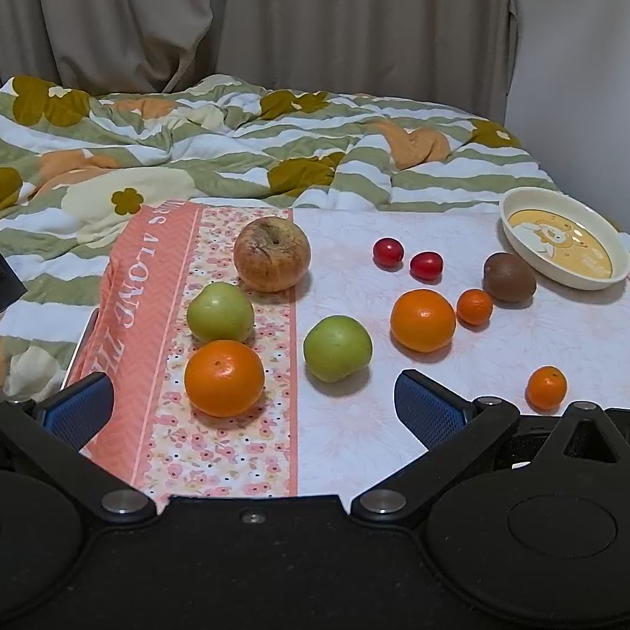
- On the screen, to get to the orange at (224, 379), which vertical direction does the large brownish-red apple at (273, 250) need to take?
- Down
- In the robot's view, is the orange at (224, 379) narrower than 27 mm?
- Nope
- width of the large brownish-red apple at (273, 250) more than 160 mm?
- Nope
